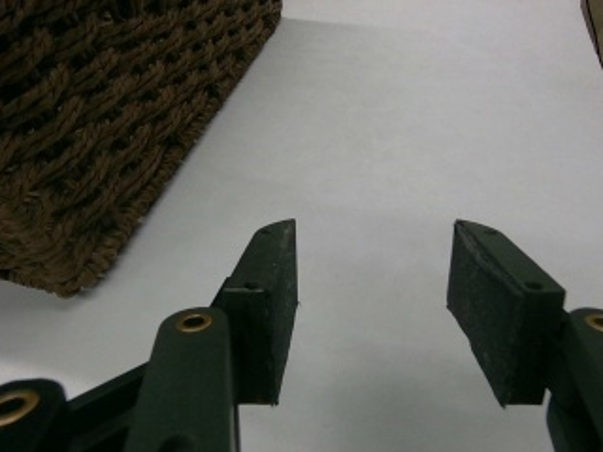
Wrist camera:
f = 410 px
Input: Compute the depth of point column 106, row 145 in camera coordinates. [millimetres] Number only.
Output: 156
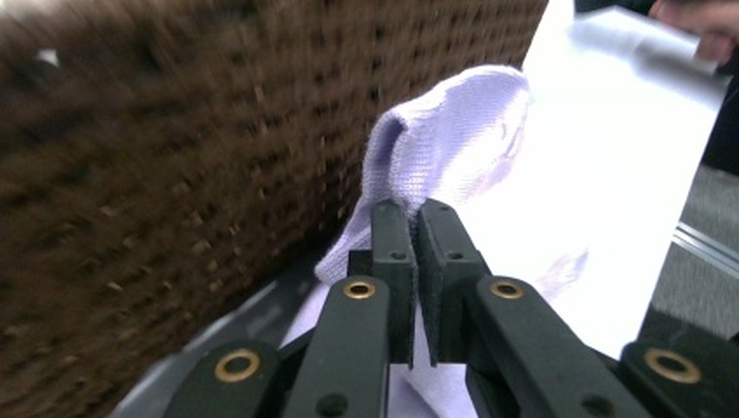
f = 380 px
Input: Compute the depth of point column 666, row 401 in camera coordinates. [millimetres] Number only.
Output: 49
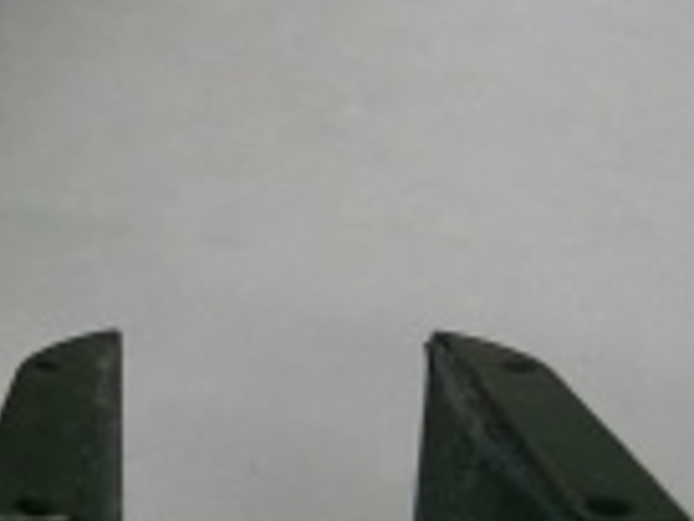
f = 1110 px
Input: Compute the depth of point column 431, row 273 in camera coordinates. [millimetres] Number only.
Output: 184
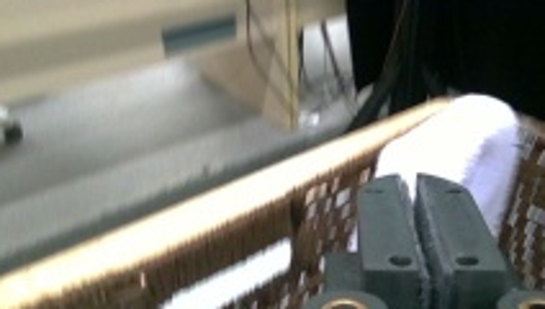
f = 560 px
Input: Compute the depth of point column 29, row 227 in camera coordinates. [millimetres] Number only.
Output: 1487
